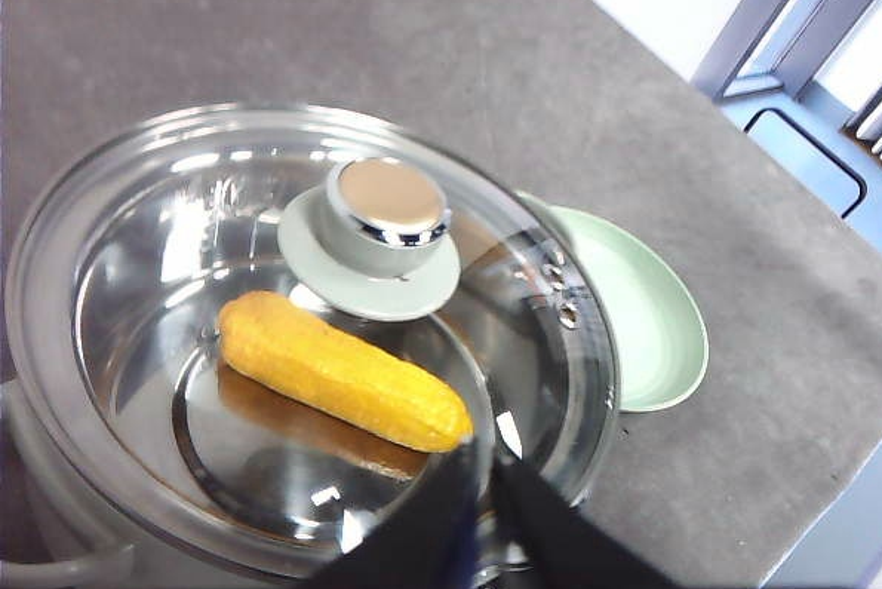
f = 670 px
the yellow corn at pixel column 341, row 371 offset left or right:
Left 6.6 centimetres.
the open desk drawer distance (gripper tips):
Can't see any open desk drawer.
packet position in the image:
Not in the image.
